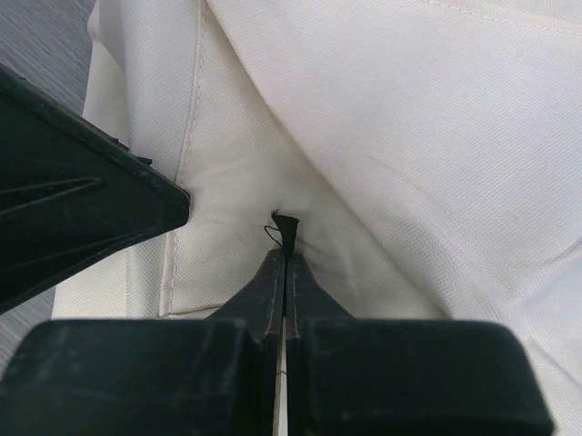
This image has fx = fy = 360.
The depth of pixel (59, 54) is 22.4 centimetres.
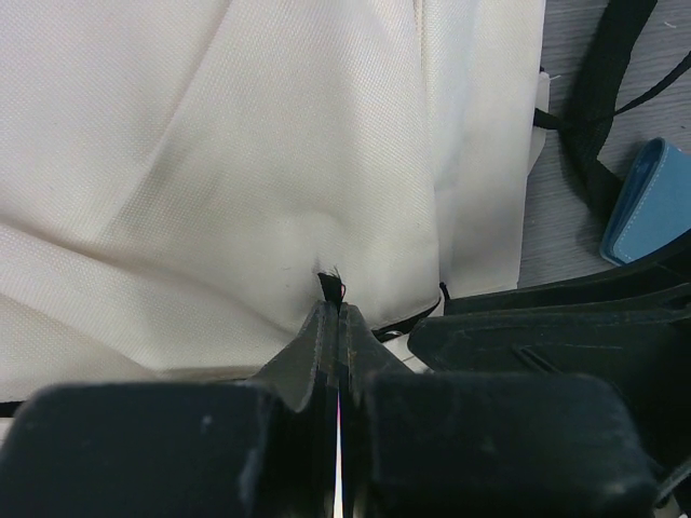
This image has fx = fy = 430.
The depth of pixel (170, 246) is 13.9 centimetres.
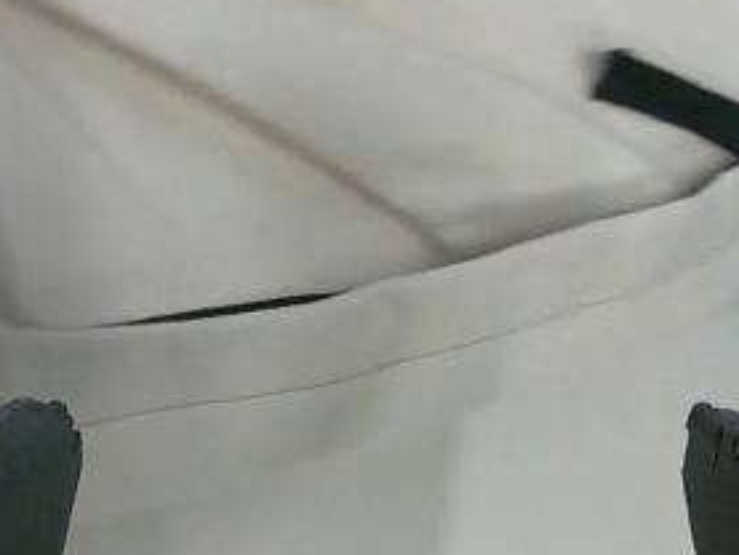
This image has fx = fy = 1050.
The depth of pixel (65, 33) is 20.6 centimetres.
